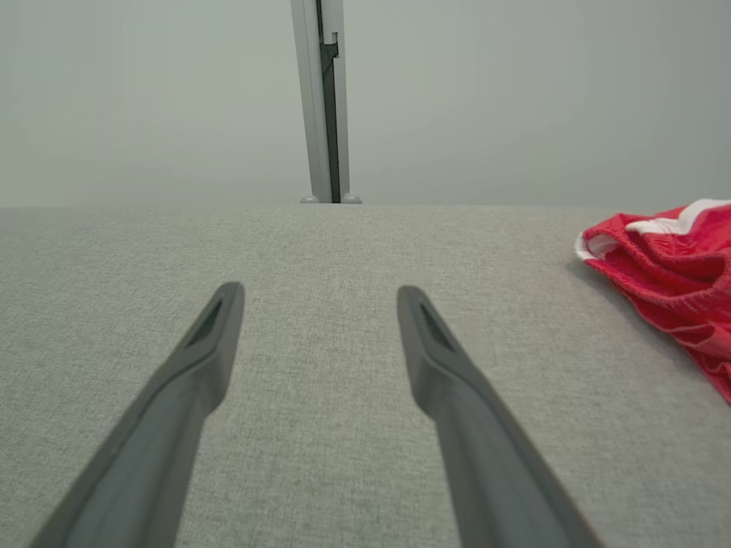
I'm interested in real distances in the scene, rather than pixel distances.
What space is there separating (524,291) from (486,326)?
4.7 cm

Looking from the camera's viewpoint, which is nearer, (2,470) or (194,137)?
(2,470)

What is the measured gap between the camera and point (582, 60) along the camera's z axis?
0.566m

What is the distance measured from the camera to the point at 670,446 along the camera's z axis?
18.3cm

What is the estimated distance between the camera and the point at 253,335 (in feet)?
0.775

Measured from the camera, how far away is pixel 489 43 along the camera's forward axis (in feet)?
1.850

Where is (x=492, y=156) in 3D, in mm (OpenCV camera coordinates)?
(203, -190, 654)

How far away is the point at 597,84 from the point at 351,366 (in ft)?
1.939

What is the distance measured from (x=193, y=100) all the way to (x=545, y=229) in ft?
1.885

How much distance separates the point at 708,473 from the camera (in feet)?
0.565

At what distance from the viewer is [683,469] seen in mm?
174

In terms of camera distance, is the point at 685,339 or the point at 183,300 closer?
the point at 685,339

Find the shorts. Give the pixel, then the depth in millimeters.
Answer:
(717,287), 199 millimeters

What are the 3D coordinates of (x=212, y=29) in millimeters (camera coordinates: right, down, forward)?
(-230, -371, 565)

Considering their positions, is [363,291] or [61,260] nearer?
[363,291]

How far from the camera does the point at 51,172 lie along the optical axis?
712 millimetres

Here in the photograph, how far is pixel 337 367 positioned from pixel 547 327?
0.420 feet

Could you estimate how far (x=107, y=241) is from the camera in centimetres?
34.9
